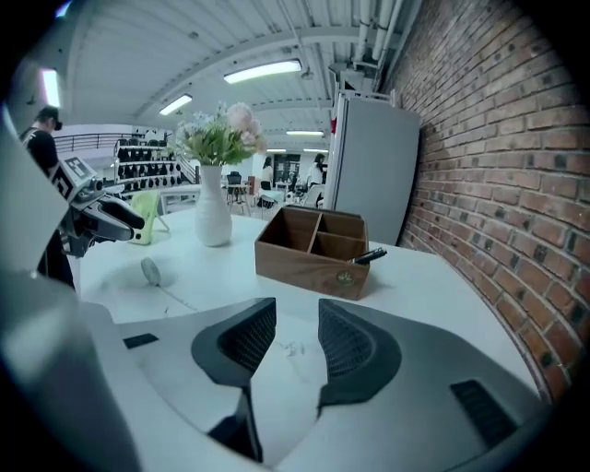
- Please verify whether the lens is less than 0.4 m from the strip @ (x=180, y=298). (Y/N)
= Y
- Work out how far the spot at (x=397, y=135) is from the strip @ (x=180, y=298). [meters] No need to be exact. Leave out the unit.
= 1.17
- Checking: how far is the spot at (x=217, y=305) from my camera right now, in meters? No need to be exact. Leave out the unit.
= 0.18
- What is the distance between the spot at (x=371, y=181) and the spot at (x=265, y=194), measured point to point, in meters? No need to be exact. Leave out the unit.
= 1.99
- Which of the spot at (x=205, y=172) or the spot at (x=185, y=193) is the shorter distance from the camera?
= spot at (x=205, y=172)
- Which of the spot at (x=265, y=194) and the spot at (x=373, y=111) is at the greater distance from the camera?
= spot at (x=265, y=194)
